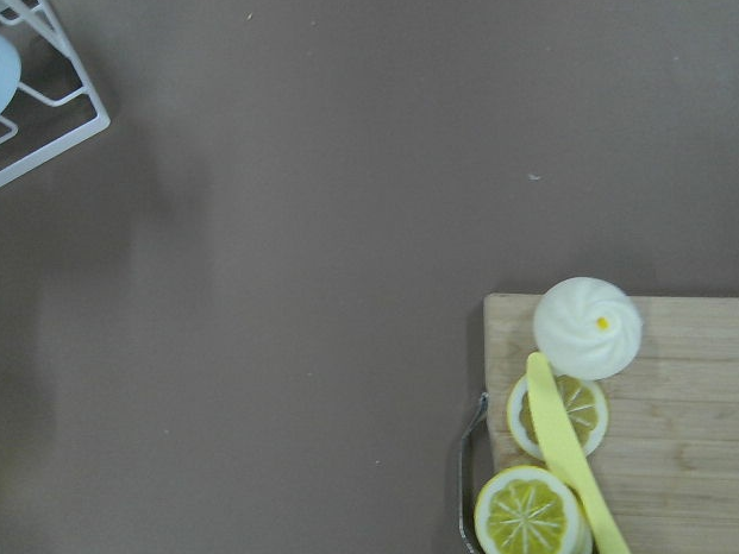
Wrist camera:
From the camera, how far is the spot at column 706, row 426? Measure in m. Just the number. 0.330
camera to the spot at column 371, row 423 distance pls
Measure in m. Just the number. 0.349
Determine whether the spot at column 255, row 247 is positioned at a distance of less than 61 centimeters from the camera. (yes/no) Yes
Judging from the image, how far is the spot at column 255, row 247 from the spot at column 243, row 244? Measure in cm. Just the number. 0.9
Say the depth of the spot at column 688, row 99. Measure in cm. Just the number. 37.4
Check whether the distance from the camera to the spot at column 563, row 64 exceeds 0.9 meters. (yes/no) No
